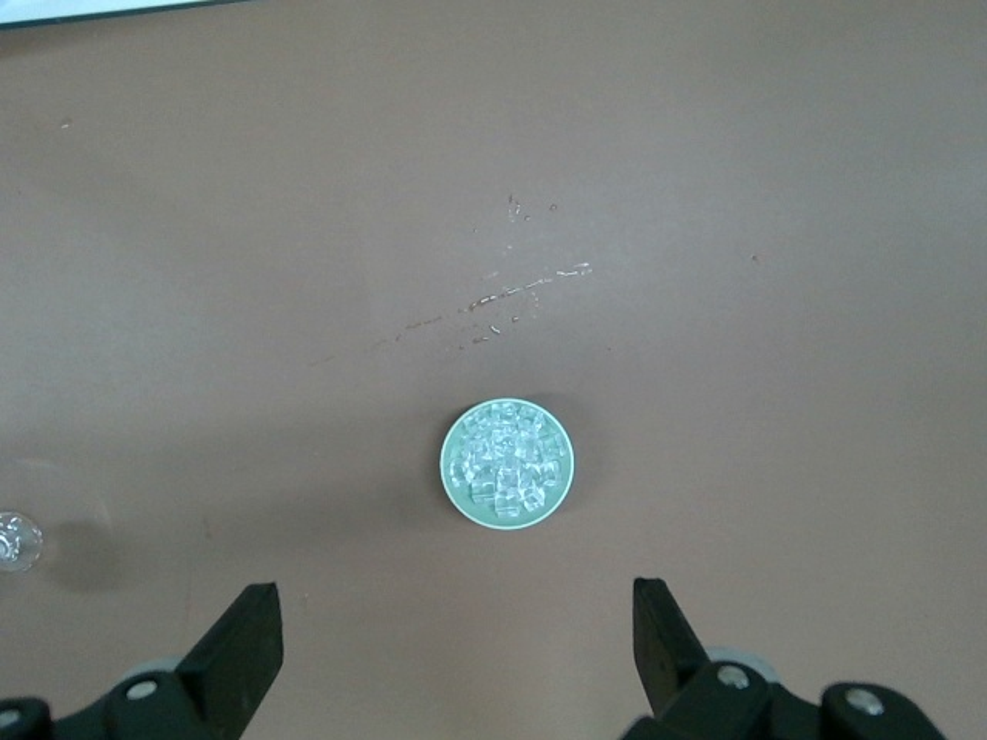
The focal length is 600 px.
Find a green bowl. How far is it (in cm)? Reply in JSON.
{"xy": [481, 512], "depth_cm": 61.8}
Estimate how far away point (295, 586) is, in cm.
66.5
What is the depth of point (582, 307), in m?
0.638
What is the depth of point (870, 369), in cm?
64.7
